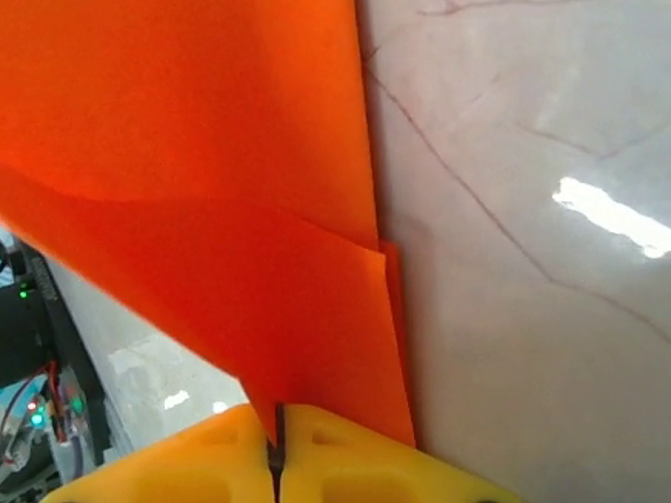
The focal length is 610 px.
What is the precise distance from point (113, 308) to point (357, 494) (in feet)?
0.588

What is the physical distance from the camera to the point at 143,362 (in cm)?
20.6

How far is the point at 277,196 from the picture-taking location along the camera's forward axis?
6.9 centimetres

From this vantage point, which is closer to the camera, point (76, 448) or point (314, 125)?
point (314, 125)

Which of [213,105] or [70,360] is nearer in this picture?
[213,105]

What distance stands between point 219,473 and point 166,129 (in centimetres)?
4.0

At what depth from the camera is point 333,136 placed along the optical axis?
67mm

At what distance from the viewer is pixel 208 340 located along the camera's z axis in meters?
0.071

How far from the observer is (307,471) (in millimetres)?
71

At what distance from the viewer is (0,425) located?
381 mm

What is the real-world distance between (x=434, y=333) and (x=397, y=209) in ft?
0.048

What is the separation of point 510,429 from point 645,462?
0.047 ft

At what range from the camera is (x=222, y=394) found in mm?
142

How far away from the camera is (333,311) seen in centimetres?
7.4

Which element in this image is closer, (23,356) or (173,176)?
(173,176)

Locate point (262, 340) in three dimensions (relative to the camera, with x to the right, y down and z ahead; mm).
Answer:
(-9, 11, 75)

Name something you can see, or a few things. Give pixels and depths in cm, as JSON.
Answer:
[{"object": "marbled table", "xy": [584, 39], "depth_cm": 4.6}, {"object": "paper plane", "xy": [91, 69], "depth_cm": 5.8}]

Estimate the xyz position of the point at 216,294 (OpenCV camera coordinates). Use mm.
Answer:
(-14, 5, 70)
